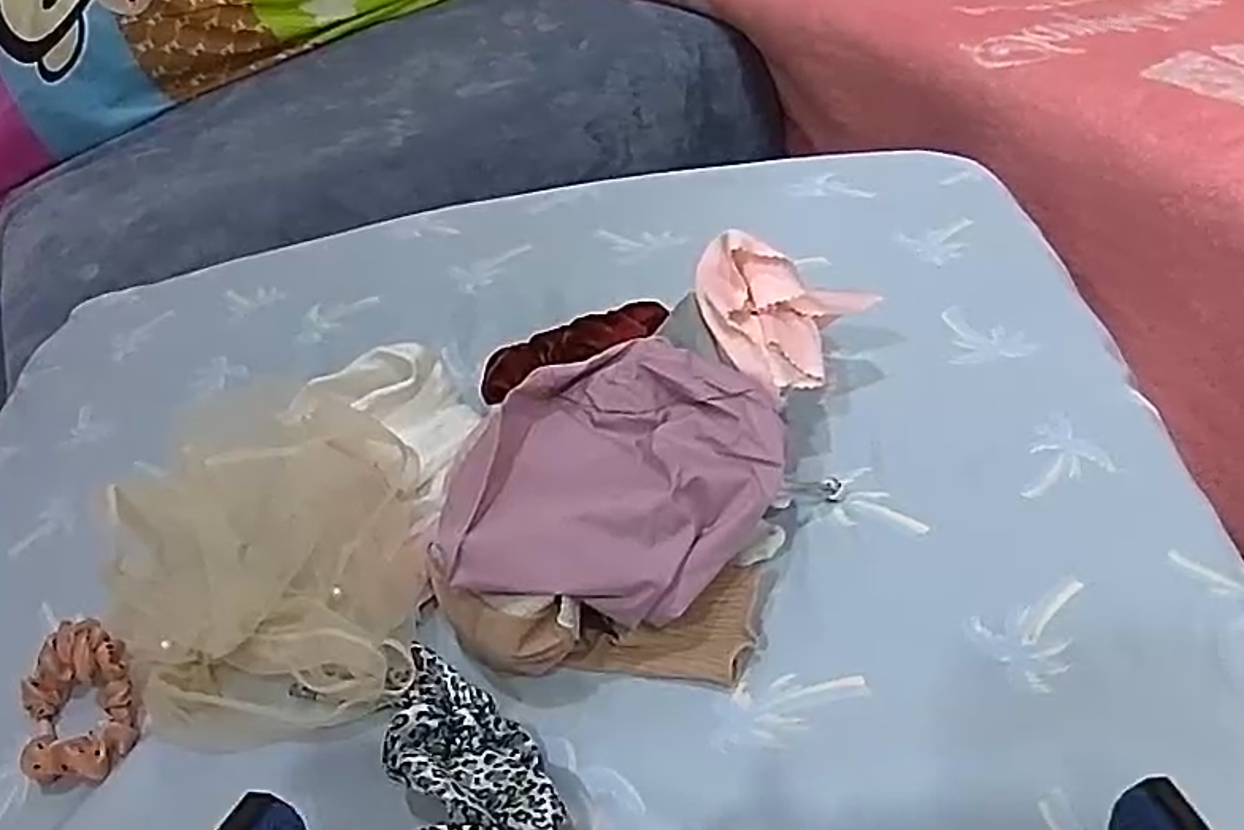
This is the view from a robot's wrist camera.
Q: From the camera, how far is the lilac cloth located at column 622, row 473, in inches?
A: around 12.6in
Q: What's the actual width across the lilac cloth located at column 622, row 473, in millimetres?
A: around 101mm
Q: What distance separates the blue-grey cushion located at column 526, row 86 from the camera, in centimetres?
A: around 79.4cm
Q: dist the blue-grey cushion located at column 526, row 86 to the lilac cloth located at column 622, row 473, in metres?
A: around 0.612m
